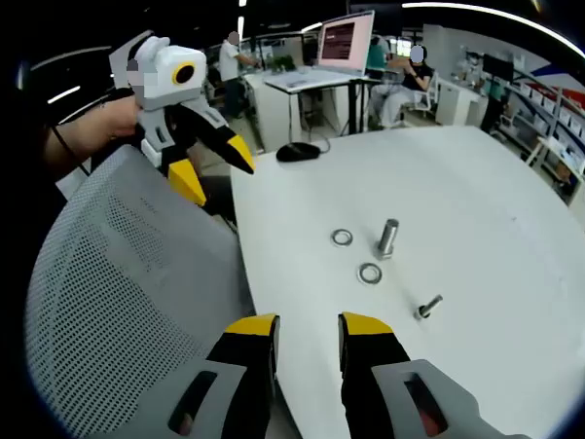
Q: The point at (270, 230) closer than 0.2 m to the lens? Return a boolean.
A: False
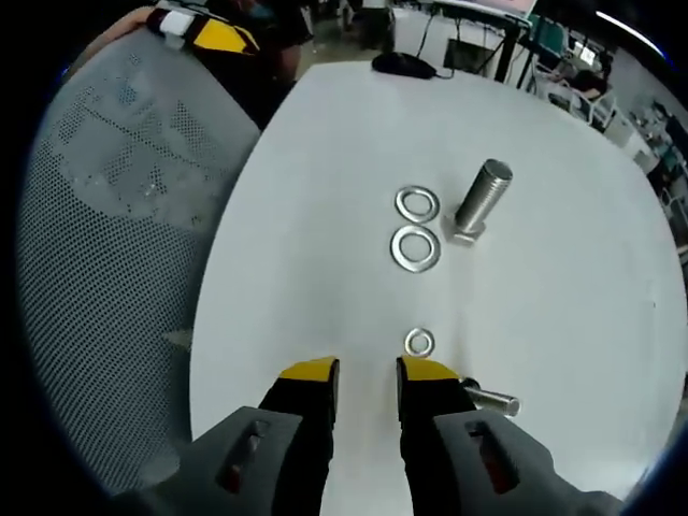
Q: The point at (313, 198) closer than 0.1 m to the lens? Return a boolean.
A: False
